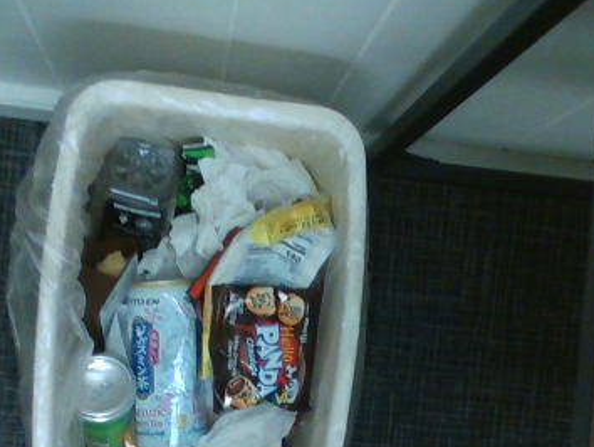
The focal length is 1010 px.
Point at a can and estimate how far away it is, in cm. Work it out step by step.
Position in the image: (106, 407)
Opposite edges: (82, 404), (130, 411)
Span in pixels = √((130 - 82)² + (411 - 404)²) = 49 px
True span ≈ 3.6 cm
Depth = focal length × true span / span in pixels = 1010 × 3.6 / 49 = 74.2 cm
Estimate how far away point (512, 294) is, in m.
1.168
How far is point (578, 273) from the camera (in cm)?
117.7
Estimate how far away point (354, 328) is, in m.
0.752
